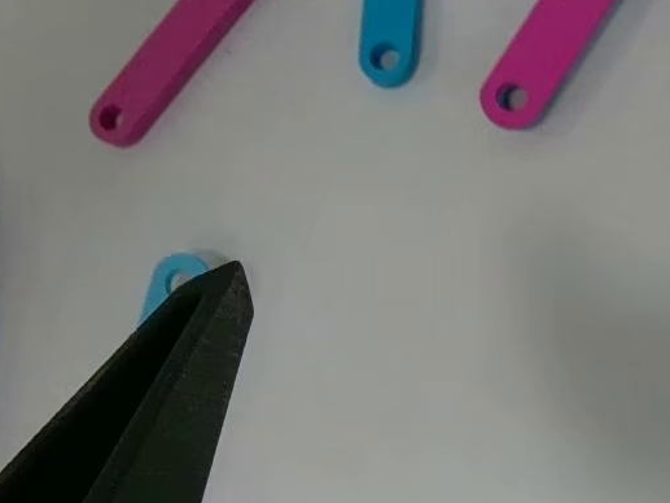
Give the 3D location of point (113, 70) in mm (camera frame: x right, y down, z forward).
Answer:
(-75, -62, 323)

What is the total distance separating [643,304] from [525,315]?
36 millimetres

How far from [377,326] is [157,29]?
128 millimetres

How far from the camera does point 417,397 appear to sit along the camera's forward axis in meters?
0.256

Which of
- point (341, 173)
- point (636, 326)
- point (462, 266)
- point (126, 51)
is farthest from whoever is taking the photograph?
point (126, 51)

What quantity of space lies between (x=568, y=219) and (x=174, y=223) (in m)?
0.132

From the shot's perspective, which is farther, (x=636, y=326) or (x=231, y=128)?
(x=231, y=128)

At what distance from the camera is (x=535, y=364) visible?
0.804 feet

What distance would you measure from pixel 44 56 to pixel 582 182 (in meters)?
0.200

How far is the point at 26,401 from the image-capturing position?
307 millimetres

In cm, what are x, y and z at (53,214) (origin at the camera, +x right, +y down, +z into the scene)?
(-9.4, -1.2, 31.9)

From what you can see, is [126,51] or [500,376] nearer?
[500,376]

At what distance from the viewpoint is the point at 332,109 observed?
28.8 centimetres

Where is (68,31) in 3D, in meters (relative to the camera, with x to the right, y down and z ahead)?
(-0.092, -0.078, 0.334)

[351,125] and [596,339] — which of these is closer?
[596,339]

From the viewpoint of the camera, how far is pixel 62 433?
3.85 inches

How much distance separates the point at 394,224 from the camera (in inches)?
10.69

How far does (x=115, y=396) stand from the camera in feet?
0.340

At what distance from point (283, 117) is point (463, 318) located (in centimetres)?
9.3

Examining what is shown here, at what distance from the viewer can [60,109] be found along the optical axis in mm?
328

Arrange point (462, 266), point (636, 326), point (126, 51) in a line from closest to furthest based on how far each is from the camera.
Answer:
point (636, 326), point (462, 266), point (126, 51)

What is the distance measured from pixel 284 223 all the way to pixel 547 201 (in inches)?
3.39

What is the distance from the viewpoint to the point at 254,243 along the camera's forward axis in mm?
288
